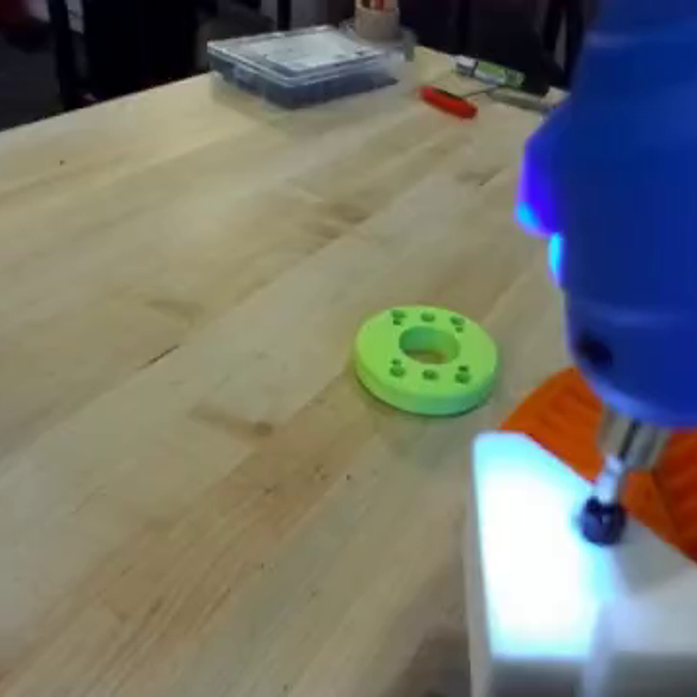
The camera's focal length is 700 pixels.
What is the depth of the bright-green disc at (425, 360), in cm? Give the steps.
Actual size ≈ 8.8 cm
Endpoints: (353, 360), (498, 360)
Size in the image = 498 - 353 = 145 px
Distance from the camera = focal length * actual size / size in the image = 700 * 8.8 / 145 = 42.5 cm
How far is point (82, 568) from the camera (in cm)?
30.1
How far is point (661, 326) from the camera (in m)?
0.10
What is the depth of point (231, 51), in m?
0.76
